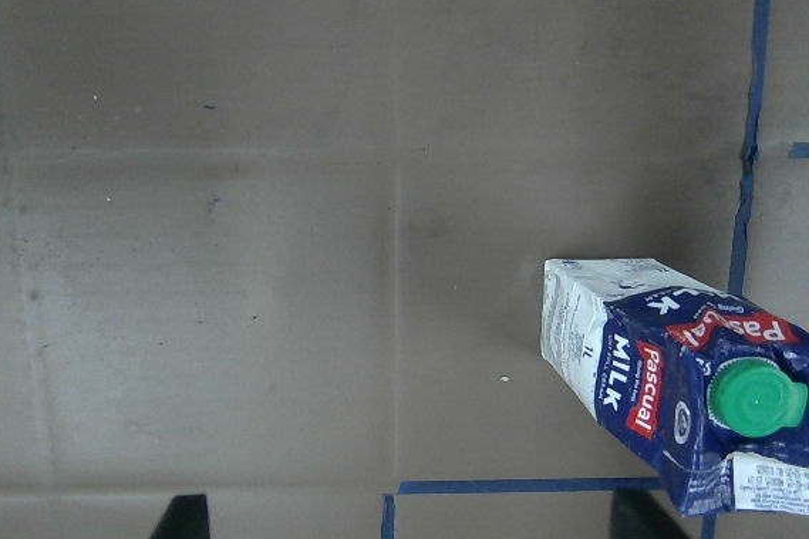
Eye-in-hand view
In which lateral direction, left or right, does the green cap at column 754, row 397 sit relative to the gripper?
right
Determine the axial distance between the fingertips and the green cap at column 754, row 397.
10.5 centimeters
